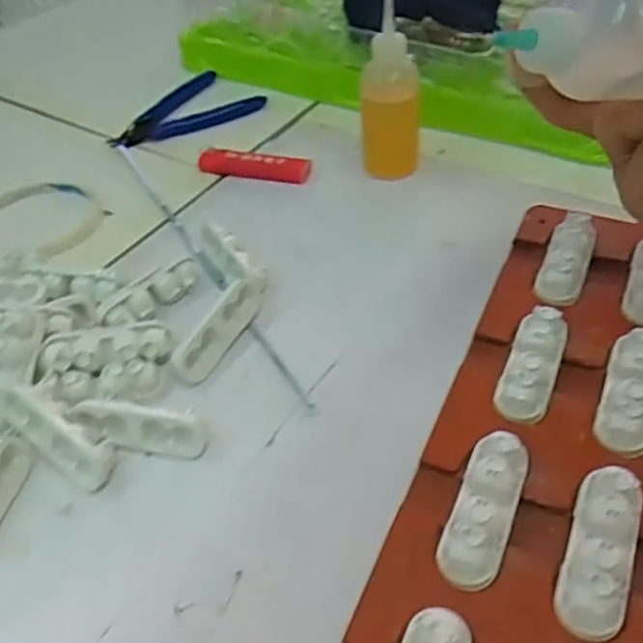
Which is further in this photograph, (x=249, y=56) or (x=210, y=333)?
(x=249, y=56)

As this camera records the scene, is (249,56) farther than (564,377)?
Yes

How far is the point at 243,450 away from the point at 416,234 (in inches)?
7.02

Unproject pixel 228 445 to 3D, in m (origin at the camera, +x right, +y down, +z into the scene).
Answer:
(-0.041, 0.055, 0.293)

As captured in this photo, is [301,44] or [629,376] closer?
[629,376]

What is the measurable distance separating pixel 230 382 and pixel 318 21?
34.2 cm

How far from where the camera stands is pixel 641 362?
0.271 m

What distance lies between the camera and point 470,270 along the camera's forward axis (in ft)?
1.238

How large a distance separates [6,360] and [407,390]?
0.625 feet

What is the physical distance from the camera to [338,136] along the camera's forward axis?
0.483 m

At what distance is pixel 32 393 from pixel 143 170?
0.222 m

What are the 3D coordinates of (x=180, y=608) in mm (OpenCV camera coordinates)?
(-53, 107, 246)

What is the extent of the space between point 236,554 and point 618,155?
0.218 metres

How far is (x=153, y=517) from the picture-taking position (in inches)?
10.73

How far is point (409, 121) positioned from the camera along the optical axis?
1.342ft

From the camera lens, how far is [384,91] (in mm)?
392

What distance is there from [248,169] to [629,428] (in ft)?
0.962

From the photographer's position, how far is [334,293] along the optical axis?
0.375 m

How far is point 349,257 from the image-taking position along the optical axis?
15.46 inches

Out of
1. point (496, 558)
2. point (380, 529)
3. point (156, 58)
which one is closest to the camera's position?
point (496, 558)

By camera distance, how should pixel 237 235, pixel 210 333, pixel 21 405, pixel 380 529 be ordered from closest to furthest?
pixel 380 529 → pixel 21 405 → pixel 210 333 → pixel 237 235

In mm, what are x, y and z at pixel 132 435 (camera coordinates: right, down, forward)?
(-84, 51, 295)

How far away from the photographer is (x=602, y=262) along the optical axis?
0.337m
